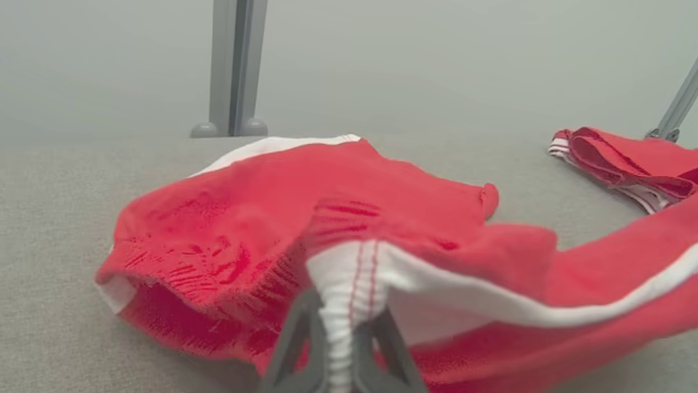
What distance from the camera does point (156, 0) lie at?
0.65 metres

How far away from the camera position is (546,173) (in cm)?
50.3

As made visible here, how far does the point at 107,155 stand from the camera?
1.288 ft

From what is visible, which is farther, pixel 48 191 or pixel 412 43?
pixel 412 43

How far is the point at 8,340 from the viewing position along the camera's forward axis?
0.726 feet

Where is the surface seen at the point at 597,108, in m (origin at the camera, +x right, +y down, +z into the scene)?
(0.504, -0.176, 1.097)

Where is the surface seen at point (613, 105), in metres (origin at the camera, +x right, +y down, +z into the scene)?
(0.547, -0.186, 1.116)

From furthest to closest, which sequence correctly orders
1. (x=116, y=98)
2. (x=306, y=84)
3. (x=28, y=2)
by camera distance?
(x=306, y=84), (x=116, y=98), (x=28, y=2)

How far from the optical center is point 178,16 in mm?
669

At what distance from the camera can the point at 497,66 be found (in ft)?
3.06

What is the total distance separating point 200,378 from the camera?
223mm

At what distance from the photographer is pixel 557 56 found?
38.46 inches

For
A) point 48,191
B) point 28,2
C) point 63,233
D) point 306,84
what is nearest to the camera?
point 63,233

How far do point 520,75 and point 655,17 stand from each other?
313 mm

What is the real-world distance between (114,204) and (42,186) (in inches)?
2.03

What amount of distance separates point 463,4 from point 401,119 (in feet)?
0.64

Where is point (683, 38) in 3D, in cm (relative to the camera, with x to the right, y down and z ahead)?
(67.4, -31.8, 109.7)

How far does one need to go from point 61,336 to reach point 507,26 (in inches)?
33.28

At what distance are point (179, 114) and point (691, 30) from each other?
100.8 cm

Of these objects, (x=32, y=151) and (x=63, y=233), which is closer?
(x=63, y=233)

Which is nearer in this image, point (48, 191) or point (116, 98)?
point (48, 191)

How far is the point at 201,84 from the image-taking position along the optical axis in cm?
72.0

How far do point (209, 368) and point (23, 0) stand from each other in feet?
1.77
